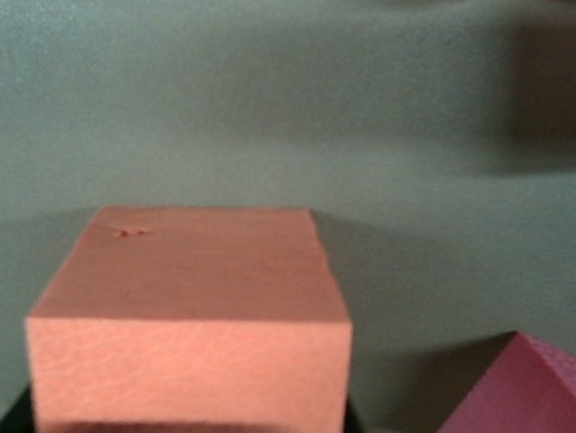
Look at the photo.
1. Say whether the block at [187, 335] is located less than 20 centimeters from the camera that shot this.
Yes
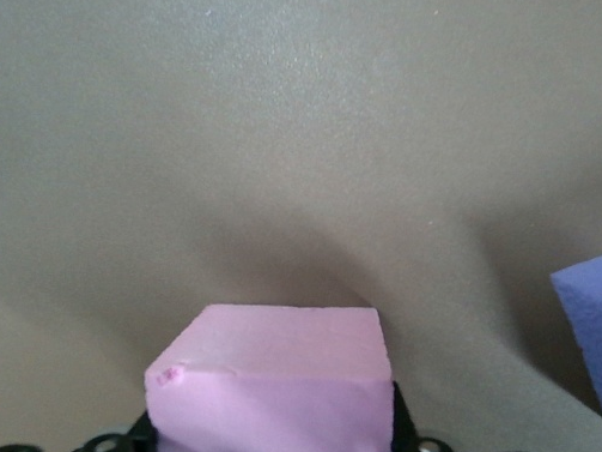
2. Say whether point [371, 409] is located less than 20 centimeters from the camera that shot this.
Yes
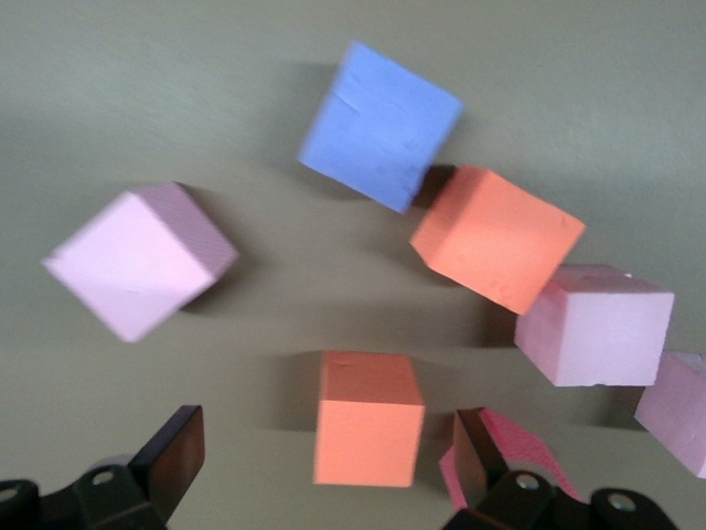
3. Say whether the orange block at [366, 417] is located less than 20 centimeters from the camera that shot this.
No
